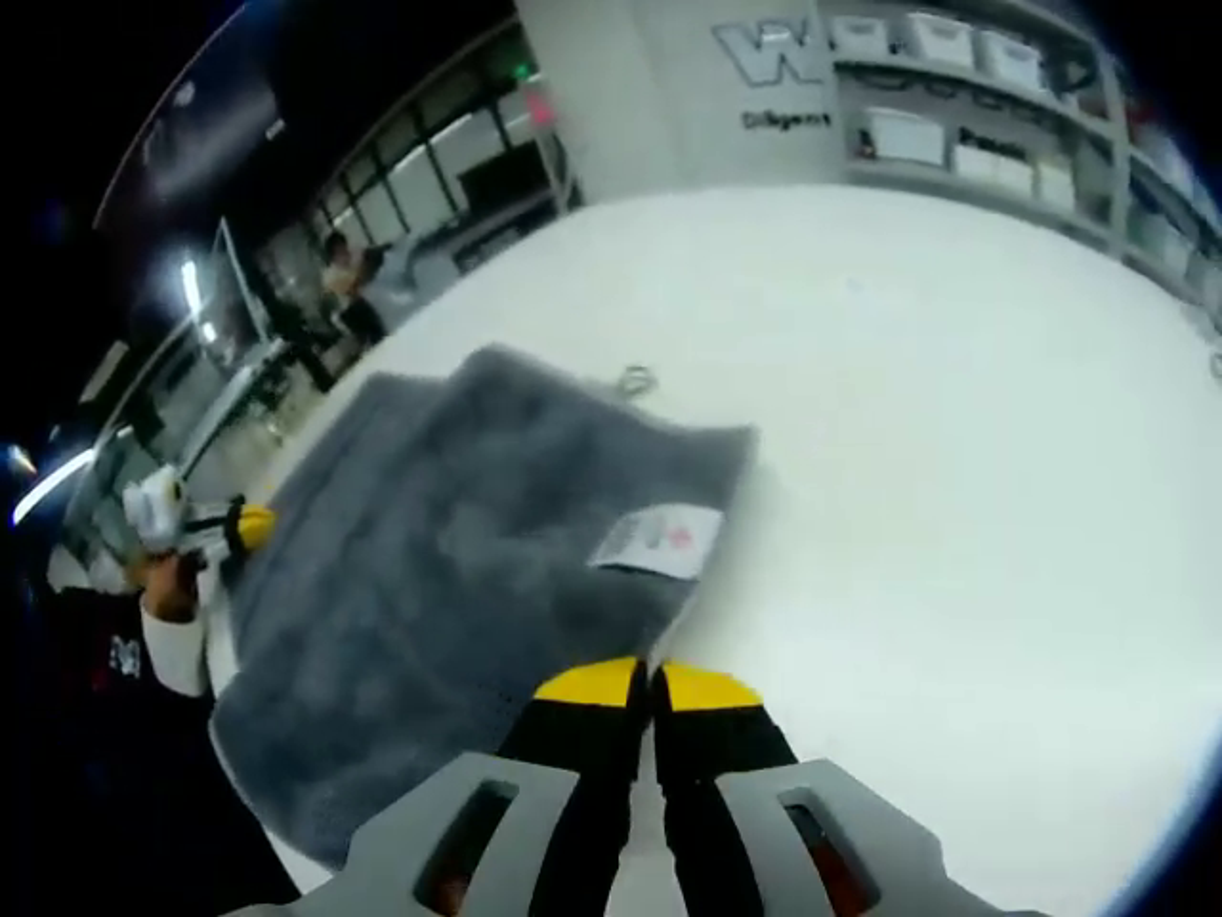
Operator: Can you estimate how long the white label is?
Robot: approx. 39 mm
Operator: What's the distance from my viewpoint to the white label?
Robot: approx. 145 mm
